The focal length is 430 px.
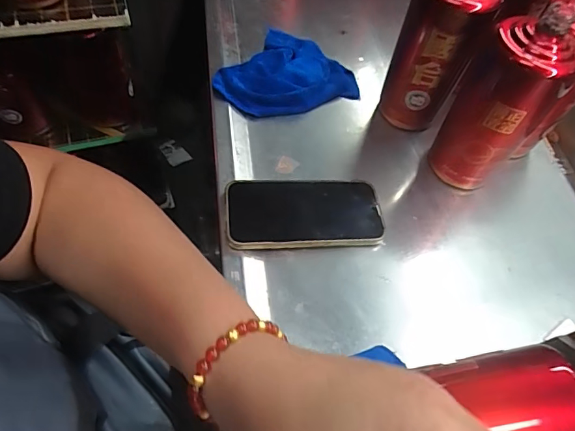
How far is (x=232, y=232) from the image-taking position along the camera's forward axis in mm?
410

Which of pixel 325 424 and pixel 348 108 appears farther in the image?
pixel 348 108

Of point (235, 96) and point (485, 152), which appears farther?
point (235, 96)

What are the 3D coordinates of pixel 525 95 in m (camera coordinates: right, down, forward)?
(0.206, -0.104, 0.364)

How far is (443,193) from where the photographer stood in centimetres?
48.6

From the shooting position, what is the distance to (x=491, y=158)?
431 mm

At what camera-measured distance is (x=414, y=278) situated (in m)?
0.418

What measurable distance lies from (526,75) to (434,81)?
10.7cm

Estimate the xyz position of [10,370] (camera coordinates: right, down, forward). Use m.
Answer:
(-0.133, 0.074, 0.211)

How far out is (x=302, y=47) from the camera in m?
0.554

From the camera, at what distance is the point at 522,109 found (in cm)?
37.4

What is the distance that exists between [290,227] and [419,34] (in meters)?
0.237

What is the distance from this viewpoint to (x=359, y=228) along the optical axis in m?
0.424

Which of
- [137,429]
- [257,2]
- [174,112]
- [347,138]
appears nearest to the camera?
[137,429]

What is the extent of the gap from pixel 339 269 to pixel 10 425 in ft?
0.936

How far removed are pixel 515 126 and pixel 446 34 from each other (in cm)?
10.9

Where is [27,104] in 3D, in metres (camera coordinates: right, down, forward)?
(-0.349, -0.149, 0.590)

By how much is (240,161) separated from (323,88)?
0.151 meters

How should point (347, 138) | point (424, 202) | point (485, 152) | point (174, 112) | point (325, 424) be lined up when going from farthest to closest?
point (174, 112), point (347, 138), point (424, 202), point (485, 152), point (325, 424)

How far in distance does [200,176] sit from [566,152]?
1.000 metres

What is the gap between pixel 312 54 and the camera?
543mm

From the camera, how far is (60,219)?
275 mm
